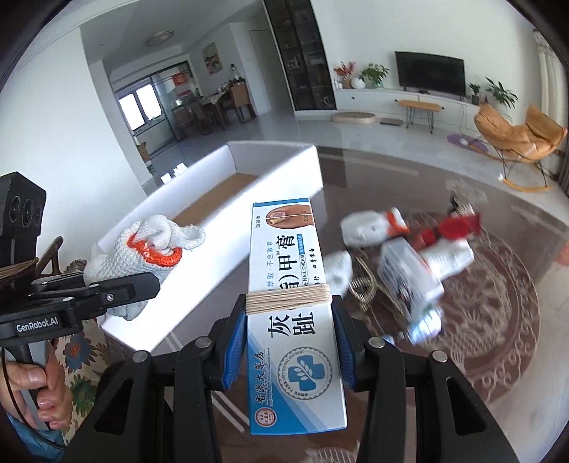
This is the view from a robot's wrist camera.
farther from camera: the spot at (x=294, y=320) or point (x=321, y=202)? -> point (x=321, y=202)
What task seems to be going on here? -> Items seem to be getting picked up and sorted into the white open box.
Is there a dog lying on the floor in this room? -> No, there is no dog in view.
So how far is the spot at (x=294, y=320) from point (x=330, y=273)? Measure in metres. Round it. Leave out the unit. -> 0.15
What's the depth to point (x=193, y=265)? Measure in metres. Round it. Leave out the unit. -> 0.30
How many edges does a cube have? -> A cube has twelve edges.
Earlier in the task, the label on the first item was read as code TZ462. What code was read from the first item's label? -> Code TZ462
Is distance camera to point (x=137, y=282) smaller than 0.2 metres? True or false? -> true
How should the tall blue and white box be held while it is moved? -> Grip its sides gently, without crushing it.
